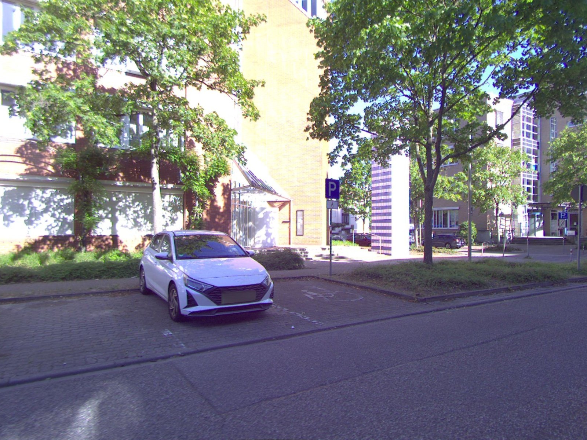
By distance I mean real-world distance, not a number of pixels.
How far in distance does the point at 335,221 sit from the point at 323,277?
51889mm

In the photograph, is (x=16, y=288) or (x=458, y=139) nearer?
(x=16, y=288)

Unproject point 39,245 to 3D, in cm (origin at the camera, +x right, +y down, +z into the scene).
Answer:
(-1011, 99, 1387)

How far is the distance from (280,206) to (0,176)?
15590 millimetres

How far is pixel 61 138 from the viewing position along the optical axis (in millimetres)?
14420

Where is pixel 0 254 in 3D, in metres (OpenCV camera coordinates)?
(-10.28, 1.16, 12.17)

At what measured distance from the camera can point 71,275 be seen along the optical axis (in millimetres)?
10077

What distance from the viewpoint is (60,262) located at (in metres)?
10.5

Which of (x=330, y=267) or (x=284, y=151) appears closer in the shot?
(x=330, y=267)

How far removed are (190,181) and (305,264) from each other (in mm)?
6289

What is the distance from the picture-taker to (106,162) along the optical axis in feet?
45.9

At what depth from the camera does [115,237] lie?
50.7 ft

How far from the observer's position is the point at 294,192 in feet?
81.2

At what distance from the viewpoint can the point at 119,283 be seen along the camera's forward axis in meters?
8.55

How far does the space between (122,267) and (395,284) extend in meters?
7.96

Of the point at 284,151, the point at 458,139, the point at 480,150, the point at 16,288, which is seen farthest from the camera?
the point at 480,150

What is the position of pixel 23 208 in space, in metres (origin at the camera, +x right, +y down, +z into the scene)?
(-10.69, -0.45, 13.78)

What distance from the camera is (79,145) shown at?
14569 millimetres

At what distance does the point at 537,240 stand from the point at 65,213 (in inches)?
1604

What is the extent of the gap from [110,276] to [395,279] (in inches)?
315

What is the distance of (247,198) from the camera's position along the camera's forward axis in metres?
21.9

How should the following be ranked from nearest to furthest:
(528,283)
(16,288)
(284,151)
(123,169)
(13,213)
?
(16,288) < (528,283) < (13,213) < (123,169) < (284,151)

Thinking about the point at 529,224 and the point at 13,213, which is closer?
the point at 13,213
